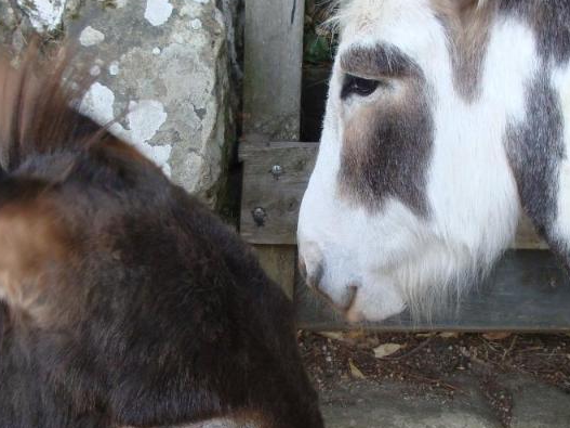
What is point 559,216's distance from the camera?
2242 mm

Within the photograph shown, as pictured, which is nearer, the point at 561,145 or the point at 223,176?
the point at 561,145

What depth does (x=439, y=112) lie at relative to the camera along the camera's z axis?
7.67 ft

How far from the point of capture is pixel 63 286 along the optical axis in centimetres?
162

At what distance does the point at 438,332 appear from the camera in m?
3.68

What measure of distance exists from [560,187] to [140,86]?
1337 millimetres

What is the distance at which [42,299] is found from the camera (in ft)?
5.32

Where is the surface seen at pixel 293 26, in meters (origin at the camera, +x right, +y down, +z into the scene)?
(0.03, -0.60, 3.27)

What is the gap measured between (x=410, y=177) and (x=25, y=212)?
107 centimetres

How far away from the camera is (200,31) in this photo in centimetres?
305

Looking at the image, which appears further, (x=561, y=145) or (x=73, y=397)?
(x=561, y=145)

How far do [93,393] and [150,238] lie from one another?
0.87 ft

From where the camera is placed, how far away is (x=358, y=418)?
3.20 m

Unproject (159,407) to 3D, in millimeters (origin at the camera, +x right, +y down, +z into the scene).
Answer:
(-198, 306, 1605)

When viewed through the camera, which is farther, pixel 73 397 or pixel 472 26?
pixel 472 26

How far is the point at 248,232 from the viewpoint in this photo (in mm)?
3330

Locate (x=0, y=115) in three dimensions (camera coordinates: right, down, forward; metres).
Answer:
(-0.49, -0.17, 1.76)

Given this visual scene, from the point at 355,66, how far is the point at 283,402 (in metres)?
1.01

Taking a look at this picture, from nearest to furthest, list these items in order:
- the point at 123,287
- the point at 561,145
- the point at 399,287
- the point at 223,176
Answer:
the point at 123,287, the point at 561,145, the point at 399,287, the point at 223,176

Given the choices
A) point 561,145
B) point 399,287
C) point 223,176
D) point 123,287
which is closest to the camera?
point 123,287

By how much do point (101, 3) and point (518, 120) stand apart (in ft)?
4.60

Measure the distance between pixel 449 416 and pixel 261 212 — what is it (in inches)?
35.1

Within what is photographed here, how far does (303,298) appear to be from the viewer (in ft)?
11.5
